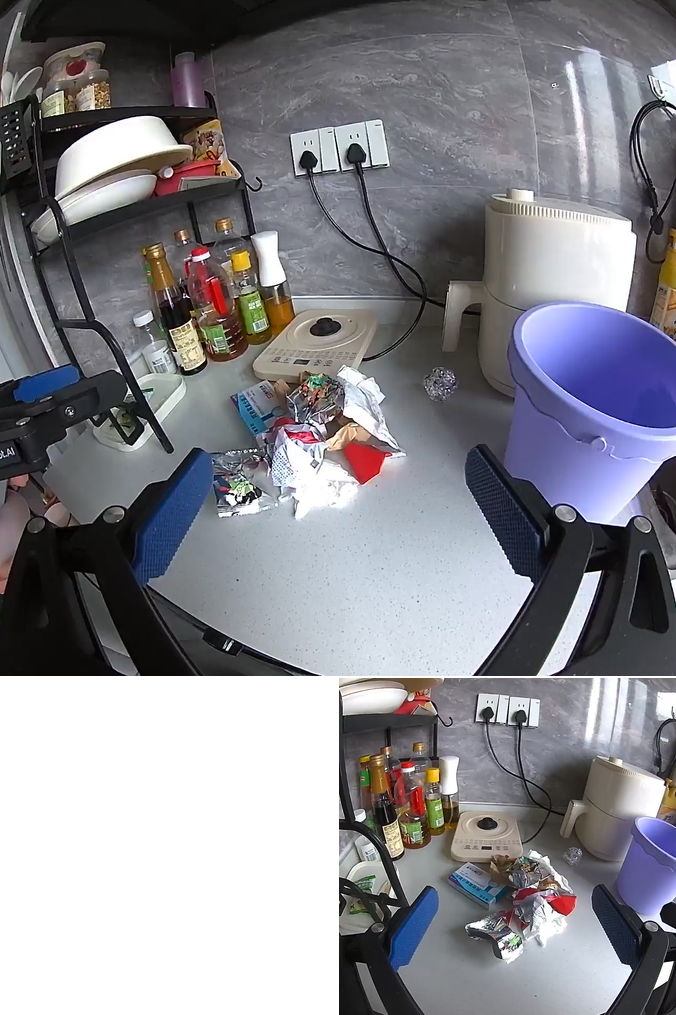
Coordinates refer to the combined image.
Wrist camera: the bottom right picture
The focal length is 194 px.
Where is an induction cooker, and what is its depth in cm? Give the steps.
Pixel: (486, 836)
Edges: (453, 836), (519, 836)
Size in the image = 519 - 453 = 66 px
Real size ~ 17.3 cm
Depth = focal length * real size / size in the image = 194 * 17.3 / 66 = 50.9 cm
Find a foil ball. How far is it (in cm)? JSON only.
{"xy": [573, 856], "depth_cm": 45.0}
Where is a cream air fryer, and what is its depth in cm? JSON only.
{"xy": [618, 811], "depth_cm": 41.4}
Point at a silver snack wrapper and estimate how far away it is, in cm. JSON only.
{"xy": [495, 934], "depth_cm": 24.7}
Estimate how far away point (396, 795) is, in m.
0.39
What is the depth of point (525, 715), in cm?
46.1
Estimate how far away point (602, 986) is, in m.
0.21
